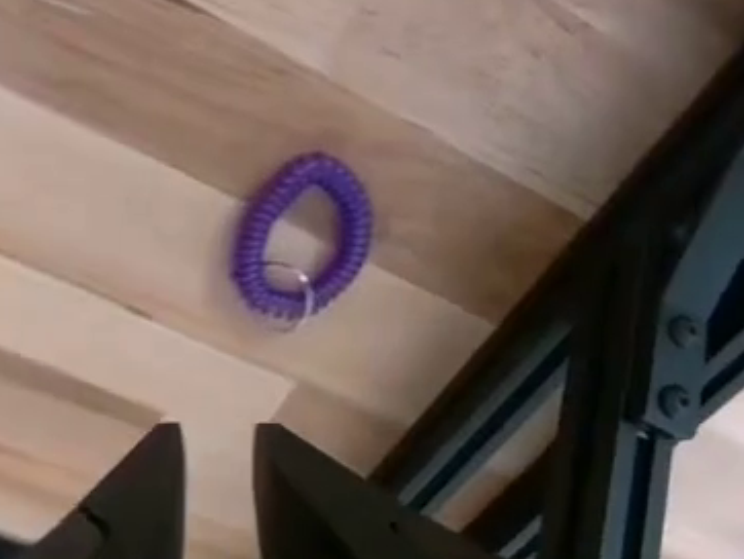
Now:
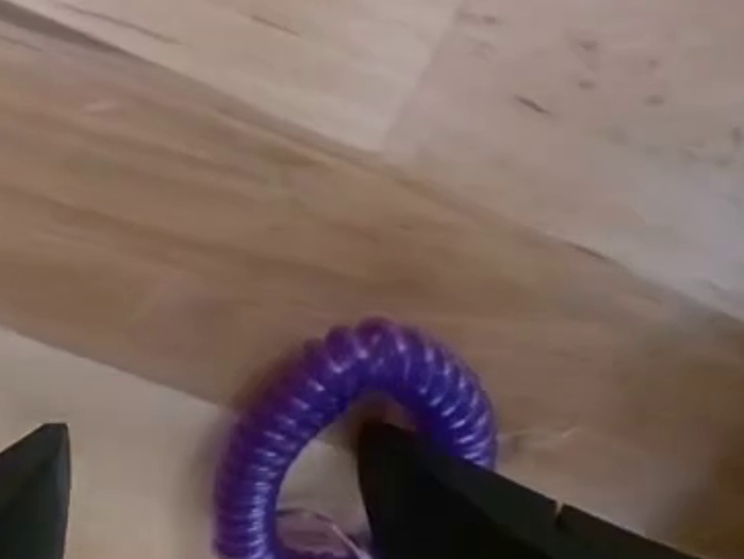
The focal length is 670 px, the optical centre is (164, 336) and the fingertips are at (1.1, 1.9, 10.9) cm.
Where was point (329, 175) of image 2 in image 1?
[299, 81]
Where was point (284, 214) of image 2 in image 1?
[278, 99]
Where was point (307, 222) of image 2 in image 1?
[288, 104]
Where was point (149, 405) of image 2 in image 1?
[202, 197]
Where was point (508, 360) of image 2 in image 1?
[381, 183]
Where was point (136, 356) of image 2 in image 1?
[199, 169]
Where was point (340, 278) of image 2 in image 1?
[302, 134]
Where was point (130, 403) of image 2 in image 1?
[193, 196]
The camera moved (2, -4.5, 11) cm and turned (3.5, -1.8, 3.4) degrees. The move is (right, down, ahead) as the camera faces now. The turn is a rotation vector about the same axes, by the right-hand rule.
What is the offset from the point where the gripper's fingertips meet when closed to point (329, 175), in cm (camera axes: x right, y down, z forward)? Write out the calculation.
Same point in image 1: (299, 81)
Lens distortion: too large to triangulate
Depth by eye ≈ 9.2 cm
Right of the camera = (x - centre x) × depth / focal length = (329 - 164) × 9.2 / 670 = 2.3 cm
Down from the camera = (y - centre y) × depth / focal length = (175 - 336) × 9.2 / 670 = -2.2 cm
From the fingertips = (right, down, depth) - fingertips = (2.3, -2.2, 9.2) - (1.1, 1.9, 10.9) = (1.2, -4.1, -1.7) cm
Between the fingers? no
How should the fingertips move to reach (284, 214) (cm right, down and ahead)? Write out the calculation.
Same point in image 1: (278, 99)
Lens distortion: too large to triangulate
Depth by eye ≈ 9.5 cm
Right of the camera = (x - centre x) × depth / focal length = (284 - 164) × 9.5 / 670 = 1.7 cm
Down from the camera = (y - centre y) × depth / focal length = (214 - 336) × 9.5 / 670 = -1.7 cm
From the fingertips = (right, down, depth) - fingertips = (1.7, -1.7, 9.5) - (1.1, 1.9, 10.9) = (0.6, -3.6, -1.4) cm
Between the fingers? no
